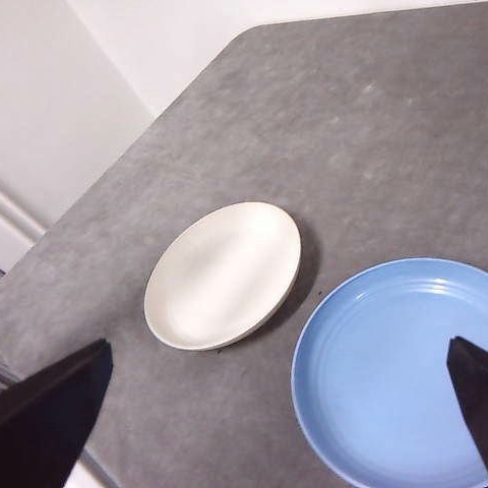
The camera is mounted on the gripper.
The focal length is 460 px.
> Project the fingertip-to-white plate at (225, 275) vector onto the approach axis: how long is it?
0.386 metres
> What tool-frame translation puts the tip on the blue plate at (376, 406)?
right by 0.078 metres, down by 0.185 metres and forward by 0.194 metres
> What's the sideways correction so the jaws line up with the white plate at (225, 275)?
left by 0.065 metres
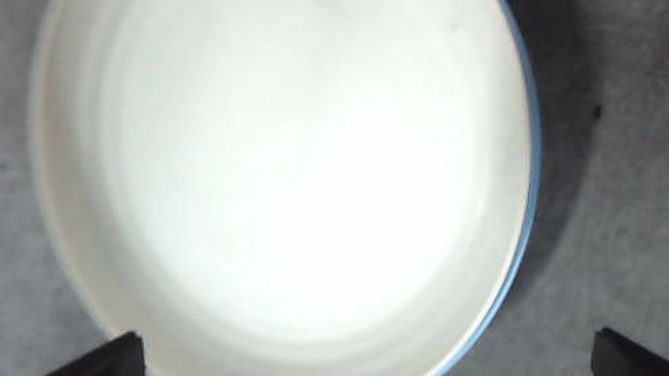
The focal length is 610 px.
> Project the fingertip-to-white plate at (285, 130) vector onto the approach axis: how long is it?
0.134 metres
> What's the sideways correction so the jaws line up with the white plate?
left by 0.033 metres
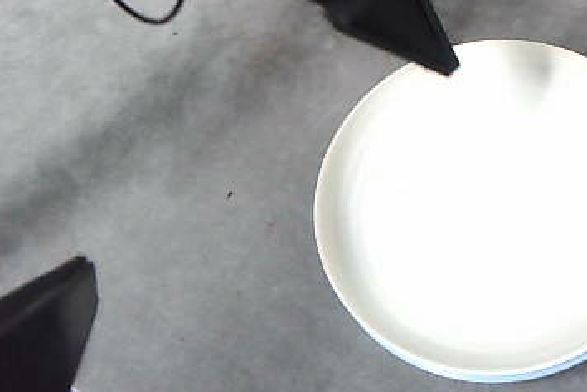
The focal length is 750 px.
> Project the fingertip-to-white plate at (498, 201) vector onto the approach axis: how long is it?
0.284 metres
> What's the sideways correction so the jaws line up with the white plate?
right by 0.075 metres
